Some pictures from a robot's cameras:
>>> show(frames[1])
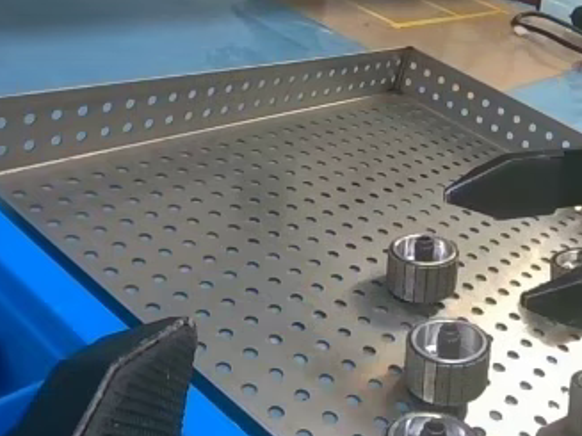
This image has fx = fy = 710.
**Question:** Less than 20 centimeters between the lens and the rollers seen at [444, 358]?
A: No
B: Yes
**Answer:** A

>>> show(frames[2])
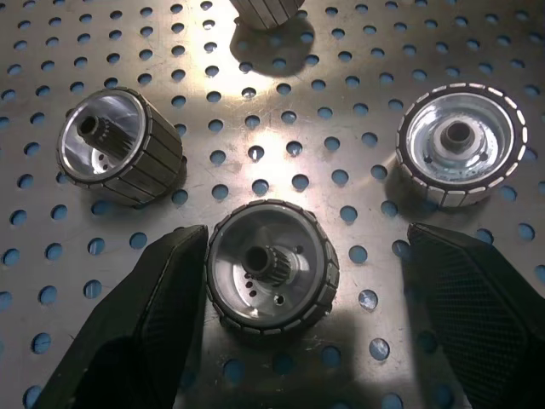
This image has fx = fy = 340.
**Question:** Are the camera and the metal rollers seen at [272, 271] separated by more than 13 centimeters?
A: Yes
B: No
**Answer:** B

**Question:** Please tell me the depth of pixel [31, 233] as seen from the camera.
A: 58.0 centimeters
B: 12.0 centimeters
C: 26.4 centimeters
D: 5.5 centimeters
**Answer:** B

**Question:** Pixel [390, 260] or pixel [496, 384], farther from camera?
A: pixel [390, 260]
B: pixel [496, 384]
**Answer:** A

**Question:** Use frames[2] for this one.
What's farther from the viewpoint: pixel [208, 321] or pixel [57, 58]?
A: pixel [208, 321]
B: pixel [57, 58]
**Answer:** B

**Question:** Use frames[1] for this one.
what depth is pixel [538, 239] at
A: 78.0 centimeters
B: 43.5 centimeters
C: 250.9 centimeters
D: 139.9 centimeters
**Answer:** B

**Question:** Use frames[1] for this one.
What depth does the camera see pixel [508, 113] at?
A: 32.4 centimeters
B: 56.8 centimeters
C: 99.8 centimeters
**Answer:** B

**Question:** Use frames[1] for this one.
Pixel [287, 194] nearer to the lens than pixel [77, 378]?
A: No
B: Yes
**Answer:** A

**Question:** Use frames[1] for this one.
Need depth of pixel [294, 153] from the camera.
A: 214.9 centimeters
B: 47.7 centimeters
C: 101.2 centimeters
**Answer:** B

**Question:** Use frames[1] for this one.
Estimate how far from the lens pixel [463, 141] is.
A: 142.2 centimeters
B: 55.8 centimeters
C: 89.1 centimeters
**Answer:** B

